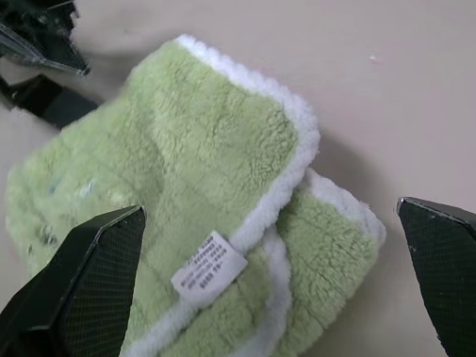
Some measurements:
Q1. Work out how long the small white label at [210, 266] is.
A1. 2.7 centimeters or so.

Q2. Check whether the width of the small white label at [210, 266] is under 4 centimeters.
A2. Yes

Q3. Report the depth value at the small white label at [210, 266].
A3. Estimated at 14.5 centimeters.

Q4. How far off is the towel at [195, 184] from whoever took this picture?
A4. Its depth is about 16.7 centimeters.

